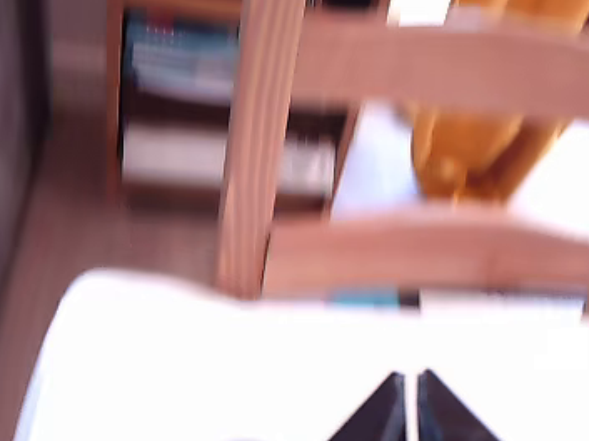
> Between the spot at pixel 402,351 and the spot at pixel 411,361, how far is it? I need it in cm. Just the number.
0.8
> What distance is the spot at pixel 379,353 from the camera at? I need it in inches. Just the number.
16.6
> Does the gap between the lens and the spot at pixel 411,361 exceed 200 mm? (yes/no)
yes
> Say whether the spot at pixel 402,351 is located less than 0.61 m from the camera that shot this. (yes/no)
yes
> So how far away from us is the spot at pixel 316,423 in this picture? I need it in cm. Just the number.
37.9
